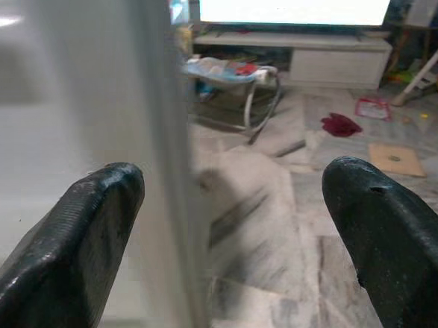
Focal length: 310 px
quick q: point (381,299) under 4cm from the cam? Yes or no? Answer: no
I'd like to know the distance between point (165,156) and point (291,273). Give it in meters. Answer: 0.80m
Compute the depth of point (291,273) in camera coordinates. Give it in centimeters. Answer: 95cm
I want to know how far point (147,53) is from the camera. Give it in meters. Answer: 0.22m
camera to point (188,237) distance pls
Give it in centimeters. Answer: 38cm
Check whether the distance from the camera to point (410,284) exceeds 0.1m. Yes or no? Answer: no
